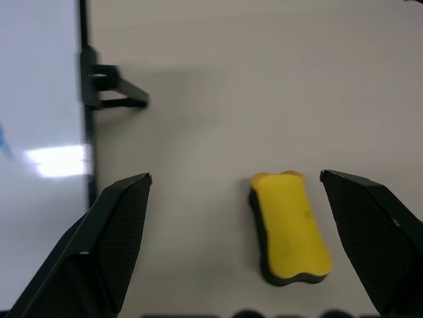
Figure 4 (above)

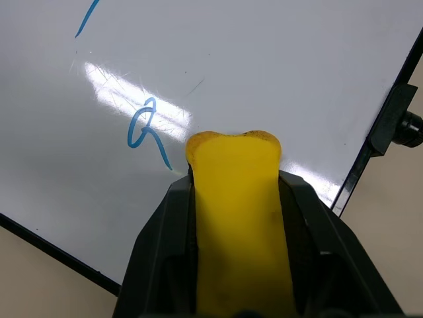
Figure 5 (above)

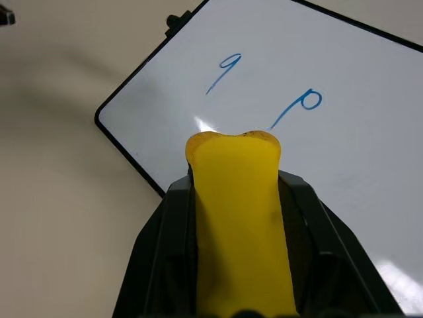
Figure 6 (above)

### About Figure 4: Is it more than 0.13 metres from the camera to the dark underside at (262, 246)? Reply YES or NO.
YES.

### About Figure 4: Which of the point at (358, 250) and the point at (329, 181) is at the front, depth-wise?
Looks like the point at (358, 250).

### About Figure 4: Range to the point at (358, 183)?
Around 0.079 metres.

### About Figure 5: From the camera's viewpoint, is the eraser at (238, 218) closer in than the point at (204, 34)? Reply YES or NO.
YES.

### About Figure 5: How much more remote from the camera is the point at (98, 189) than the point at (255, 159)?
by 0.022 metres

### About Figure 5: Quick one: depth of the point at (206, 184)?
It's about 0.089 metres away.

